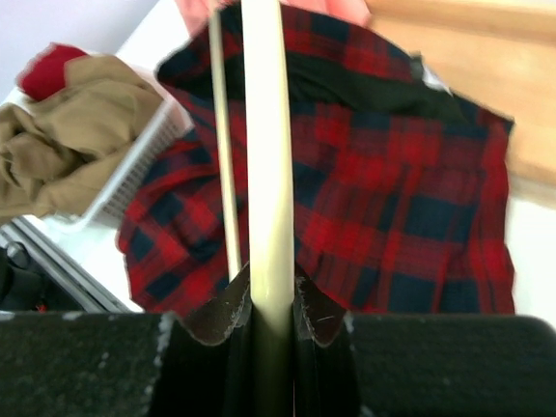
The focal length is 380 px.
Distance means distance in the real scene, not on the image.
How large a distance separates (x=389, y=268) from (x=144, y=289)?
29.9cm

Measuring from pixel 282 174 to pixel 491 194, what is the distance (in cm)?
36.3

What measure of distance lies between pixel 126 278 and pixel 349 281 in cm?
31.9

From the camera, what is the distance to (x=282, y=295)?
0.102m

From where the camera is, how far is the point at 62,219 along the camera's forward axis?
480 millimetres

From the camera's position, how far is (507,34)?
0.494m

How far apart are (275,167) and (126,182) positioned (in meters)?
0.447

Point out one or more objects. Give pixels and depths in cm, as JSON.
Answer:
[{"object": "tan cloth", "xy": [49, 154], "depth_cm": 47.5}, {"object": "basket", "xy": [141, 159], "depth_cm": 50.6}]

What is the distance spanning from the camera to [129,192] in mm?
516

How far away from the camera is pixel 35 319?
0.123ft

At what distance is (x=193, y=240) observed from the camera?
18.43 inches

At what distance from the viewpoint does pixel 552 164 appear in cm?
37.4

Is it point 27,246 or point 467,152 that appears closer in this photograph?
point 467,152

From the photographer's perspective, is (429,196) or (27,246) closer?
(429,196)

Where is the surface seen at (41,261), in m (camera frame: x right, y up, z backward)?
(-0.377, -0.084, -0.591)

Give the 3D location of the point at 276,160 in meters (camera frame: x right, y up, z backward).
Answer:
(0.000, 0.013, -0.104)

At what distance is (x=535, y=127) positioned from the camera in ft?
1.433
